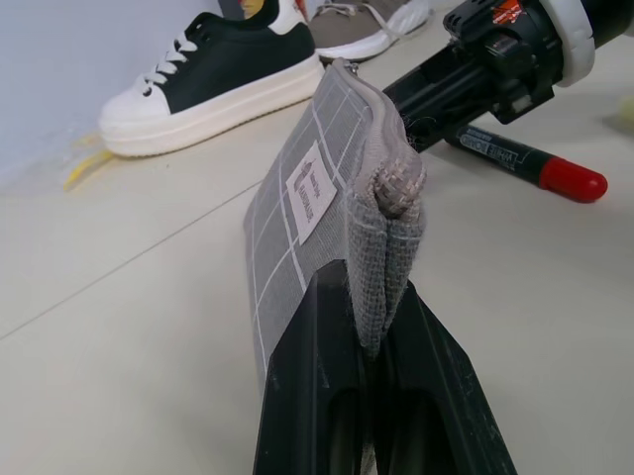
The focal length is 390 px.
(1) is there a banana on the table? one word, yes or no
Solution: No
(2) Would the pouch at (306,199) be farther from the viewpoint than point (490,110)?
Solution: No
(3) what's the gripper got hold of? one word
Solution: Fabric
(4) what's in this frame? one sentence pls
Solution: A black gripper pinches a grey checked fabric item above a pale tabletop, with sneakers, a red-capped marker and another black robotic arm or gripper behind it.
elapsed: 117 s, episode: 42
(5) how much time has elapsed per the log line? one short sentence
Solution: 117 s have elapsed.
